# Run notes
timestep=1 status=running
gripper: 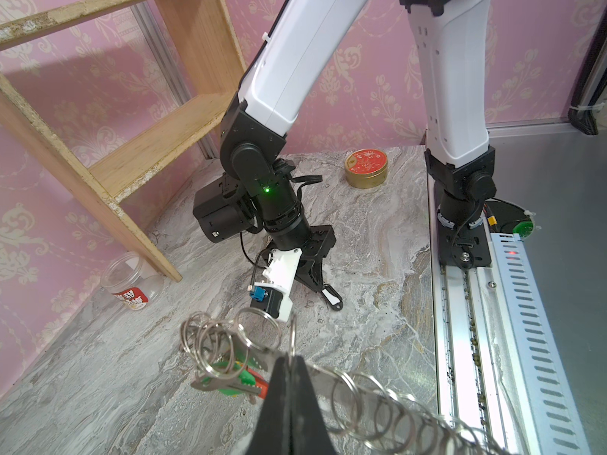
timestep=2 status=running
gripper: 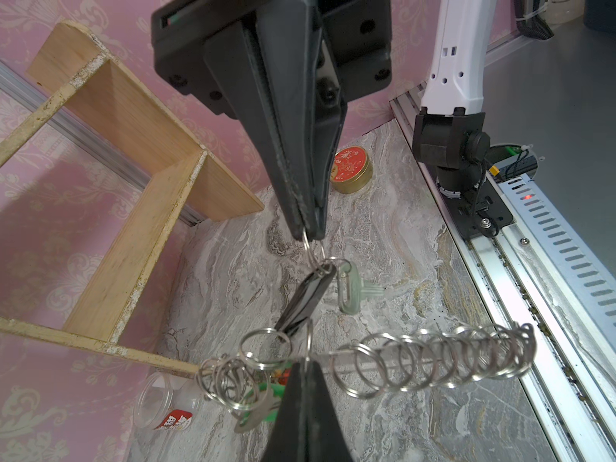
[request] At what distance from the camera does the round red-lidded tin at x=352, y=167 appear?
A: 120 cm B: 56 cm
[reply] B
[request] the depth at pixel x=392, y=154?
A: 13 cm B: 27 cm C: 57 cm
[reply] C
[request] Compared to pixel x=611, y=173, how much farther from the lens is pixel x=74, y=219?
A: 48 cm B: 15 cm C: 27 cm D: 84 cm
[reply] C
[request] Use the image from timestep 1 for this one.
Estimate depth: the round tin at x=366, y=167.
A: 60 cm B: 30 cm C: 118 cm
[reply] A
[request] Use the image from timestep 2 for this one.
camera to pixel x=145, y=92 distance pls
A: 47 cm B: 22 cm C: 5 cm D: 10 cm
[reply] A
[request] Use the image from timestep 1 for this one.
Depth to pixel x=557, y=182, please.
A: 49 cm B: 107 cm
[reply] A
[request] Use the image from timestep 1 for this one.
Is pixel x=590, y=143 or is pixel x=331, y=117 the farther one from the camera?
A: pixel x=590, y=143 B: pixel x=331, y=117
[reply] B
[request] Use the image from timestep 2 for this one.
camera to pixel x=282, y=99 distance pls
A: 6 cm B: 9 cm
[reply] B
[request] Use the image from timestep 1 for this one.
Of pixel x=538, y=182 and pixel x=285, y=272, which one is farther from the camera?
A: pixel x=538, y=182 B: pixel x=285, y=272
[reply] A
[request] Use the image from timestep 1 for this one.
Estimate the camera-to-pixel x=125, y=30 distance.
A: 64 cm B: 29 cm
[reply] A
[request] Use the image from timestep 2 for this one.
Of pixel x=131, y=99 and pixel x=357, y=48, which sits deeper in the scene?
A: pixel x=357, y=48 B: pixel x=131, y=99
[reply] B
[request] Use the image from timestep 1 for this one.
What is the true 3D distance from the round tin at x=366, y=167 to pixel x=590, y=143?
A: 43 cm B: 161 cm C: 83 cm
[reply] A
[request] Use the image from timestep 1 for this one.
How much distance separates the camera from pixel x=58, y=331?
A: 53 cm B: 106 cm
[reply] A
